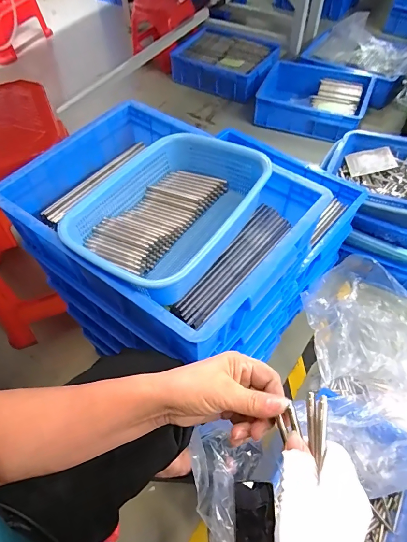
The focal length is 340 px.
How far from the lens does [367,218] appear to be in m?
0.907

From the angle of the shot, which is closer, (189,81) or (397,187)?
(397,187)

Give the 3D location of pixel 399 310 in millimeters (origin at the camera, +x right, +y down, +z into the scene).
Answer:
(529, 125, 946)

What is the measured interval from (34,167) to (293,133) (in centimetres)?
119.0

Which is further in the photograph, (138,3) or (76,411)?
(138,3)

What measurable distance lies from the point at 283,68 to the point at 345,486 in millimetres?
1685

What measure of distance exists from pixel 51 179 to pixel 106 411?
0.427 metres

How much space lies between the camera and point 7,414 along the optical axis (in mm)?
301

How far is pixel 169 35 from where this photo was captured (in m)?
1.757

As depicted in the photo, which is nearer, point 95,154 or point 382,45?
point 95,154

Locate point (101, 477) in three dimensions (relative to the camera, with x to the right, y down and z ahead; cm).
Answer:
(-11.9, 24.2, 35.1)

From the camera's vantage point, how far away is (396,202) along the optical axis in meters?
0.878

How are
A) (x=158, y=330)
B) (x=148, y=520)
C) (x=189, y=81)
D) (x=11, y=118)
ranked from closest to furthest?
(x=158, y=330) → (x=148, y=520) → (x=11, y=118) → (x=189, y=81)

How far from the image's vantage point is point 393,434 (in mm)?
517

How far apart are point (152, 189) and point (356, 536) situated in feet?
1.718

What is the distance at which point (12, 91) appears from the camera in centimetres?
77.4

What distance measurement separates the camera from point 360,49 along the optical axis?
5.278 feet

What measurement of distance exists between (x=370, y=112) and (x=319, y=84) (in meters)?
0.242

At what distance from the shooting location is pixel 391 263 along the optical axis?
981 millimetres

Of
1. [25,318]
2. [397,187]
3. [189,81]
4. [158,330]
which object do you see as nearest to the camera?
[158,330]

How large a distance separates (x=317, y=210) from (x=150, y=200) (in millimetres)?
257

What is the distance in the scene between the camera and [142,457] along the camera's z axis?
1.211 feet

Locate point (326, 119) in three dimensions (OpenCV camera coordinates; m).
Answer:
(0.455, -0.528, 1.450)
